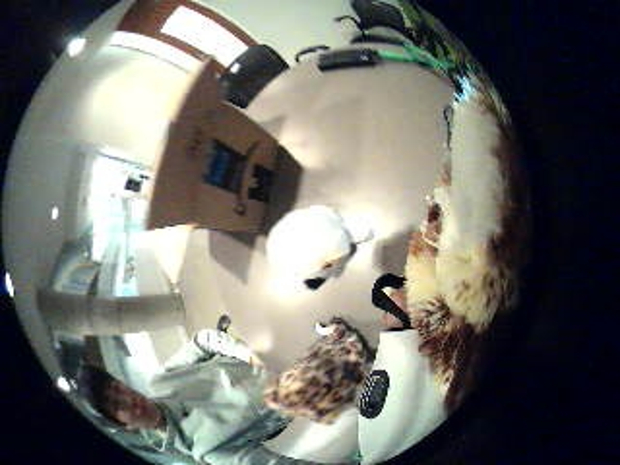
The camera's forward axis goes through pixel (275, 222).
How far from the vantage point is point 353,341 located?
0.514 ft
